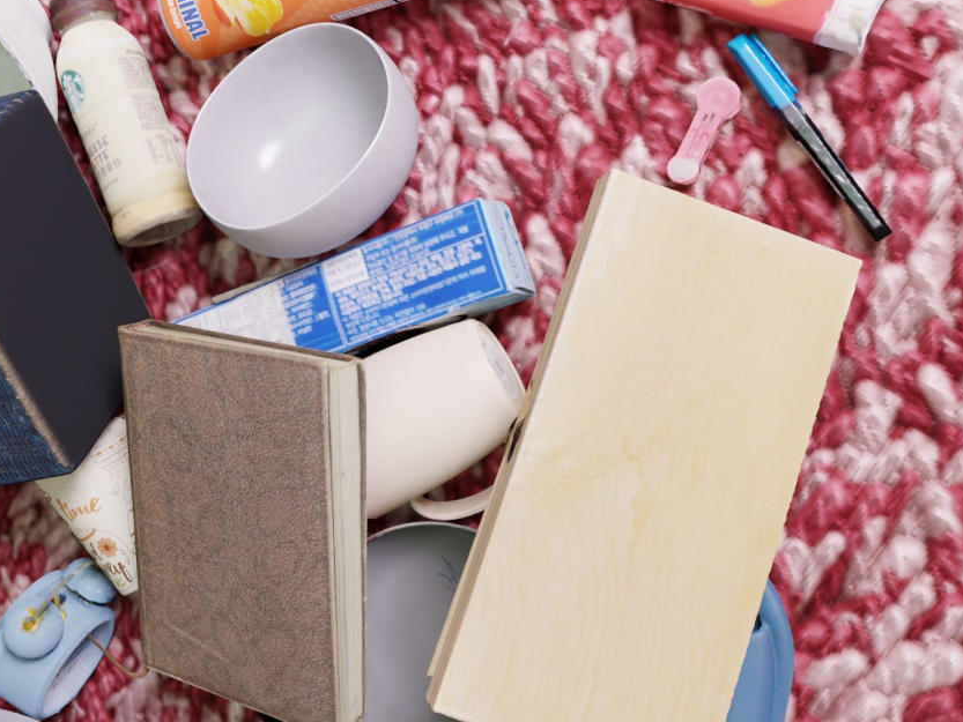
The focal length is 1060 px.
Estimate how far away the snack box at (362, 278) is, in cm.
61.2
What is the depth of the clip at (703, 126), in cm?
54.6
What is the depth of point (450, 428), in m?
0.544
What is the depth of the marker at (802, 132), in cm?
52.4
